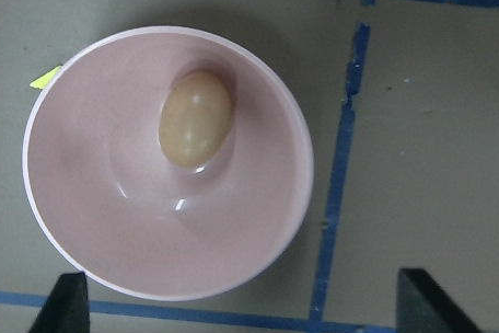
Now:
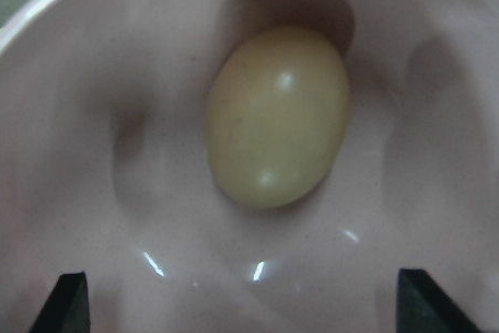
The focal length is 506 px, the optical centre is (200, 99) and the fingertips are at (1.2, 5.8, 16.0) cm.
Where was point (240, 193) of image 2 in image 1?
[173, 159]
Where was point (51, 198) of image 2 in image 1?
[77, 155]
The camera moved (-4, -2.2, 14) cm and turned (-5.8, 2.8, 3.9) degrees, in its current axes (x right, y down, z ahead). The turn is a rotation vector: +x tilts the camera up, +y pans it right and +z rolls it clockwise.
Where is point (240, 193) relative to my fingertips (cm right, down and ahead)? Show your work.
Same point in image 1: (173, 159)
Lens distortion: small
With the camera's turn undone = (173, 159) rotated by (5.8, -2.8, -3.9) degrees = (151, 110)
Shift in x = 151 - 240 = -89 px
Pixels from centre = 151 - 200 = -49 px
Depth = (focal length * move right - pixels from centre * move ahead) / shift = (506 * (-4) - (-49) * 14) / (-89) = (-2024 - (-686)) / (-89) = -1338 / (-89) = 15.0 cm
Right of the camera = (x - centre x) * depth / focal length = (240 - 200) * 15.0 / 506 = 1.2 cm
Down from the camera = (y - centre y) * depth / focal length = (193 - 99) * 15.0 / 506 = 2.8 cm
Offset = (right, down, depth) - fingertips = (1.2, 2.8, 15.0) - (1.2, 5.8, 16.0) = (0.0, -3.0, -1.0) cm
Is that point where the fingertips would close? no
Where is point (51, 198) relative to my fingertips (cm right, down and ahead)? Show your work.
Same point in image 1: (77, 155)
Lens distortion: small
With the camera's turn undone = (77, 155) rotated by (5.8, -2.8, -3.9) degrees = (54, 113)
Shift in y = 113 - 198 = -85 px
Pixels from centre = 113 - 99 = 14 px
Depth = (focal length * move down - pixels from centre * move ahead) / shift = (506 * (-2.2) - 14 * 14) / (-85) = (-1113.2 - 196) / (-85) = -1309.2 / (-85) = 15.4 cm
Right of the camera = (x - centre x) * depth / focal length = (51 - 200) * 15.4 / 506 = -4.5 cm
Down from the camera = (y - centre y) * depth / focal length = (198 - 99) * 15.4 / 506 = 3.0 cm
Offset = (right, down, depth) - fingertips = (-4.5, 3.0, 15.4) - (1.2, 5.8, 16.0) = (-5.7, -2.8, -0.6) cm
Is that point where the fingertips would close? no
